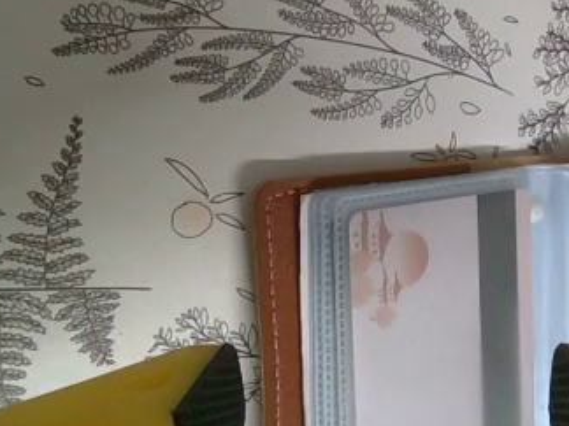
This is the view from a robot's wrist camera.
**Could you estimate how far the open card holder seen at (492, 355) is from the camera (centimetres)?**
17.1

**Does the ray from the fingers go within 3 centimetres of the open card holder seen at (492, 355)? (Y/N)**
N

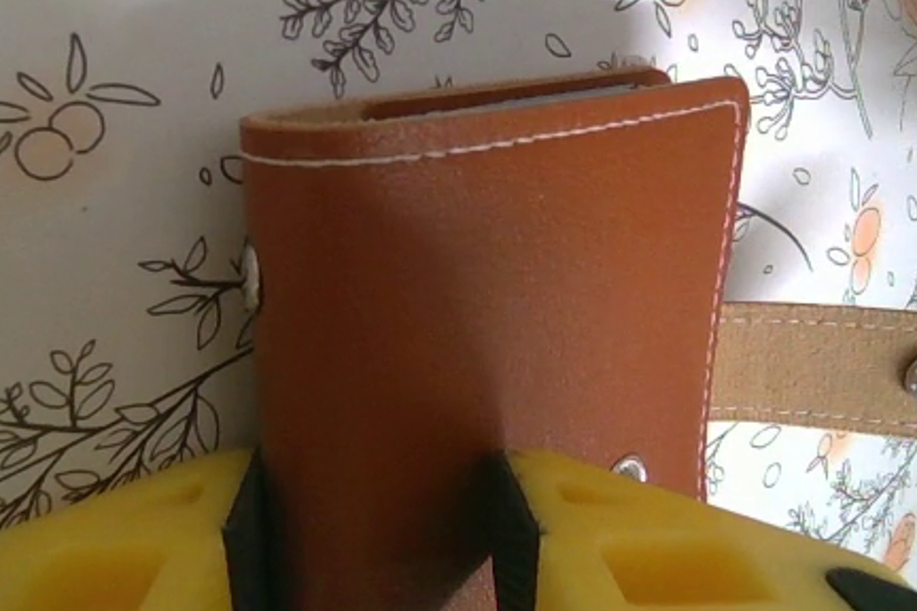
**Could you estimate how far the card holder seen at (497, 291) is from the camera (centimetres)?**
8.8

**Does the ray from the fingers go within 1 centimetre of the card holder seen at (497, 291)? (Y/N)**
N

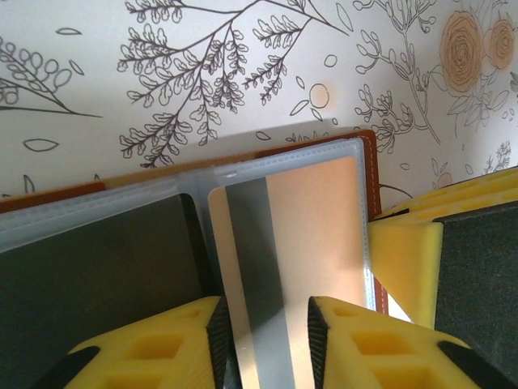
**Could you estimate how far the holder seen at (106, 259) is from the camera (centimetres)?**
7.5

